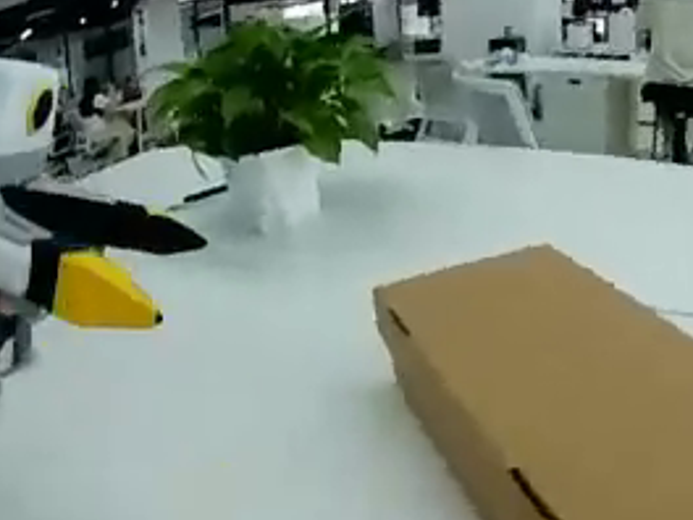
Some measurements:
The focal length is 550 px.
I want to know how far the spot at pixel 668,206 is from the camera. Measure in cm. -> Estimated at 73.7cm.
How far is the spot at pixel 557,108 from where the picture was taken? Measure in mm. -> It's roughly 3064mm from the lens.
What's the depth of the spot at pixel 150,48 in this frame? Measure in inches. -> It's about 259.4in away.
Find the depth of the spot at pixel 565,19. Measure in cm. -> Somewhere near 540.4cm.
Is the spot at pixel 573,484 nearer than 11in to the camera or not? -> Yes.
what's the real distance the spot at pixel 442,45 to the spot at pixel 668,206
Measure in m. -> About 5.308m, straight-line.
